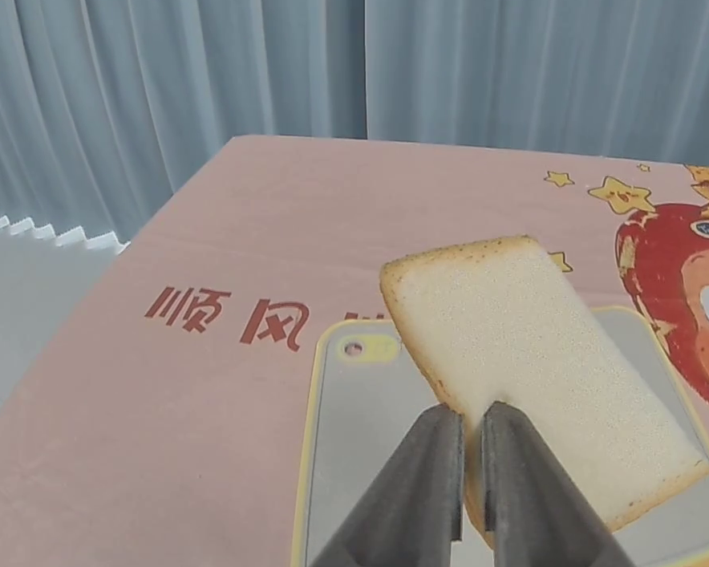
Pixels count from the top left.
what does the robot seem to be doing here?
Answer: It seems to be picking up or placing a slice of bread over a cutting board.
Depth of the surface at x=234, y=215 from the viewer?
Answer: Approximately 17.8 in.
Depth estimate for the surface at x=239, y=41, please.
Answer: It's about 39.0 in away.
Please tell me the depth of the surface at x=643, y=475 as seen from the camera.
Answer: Depth: 3.0 in.
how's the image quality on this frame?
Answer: a bit soft, evenly lit
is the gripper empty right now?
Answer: no, it's holding something
Along the camera's viewing axis, how much farther is the surface at x=163, y=489 than the bread near x=541, y=371?
Answer: 6.5 in farther.
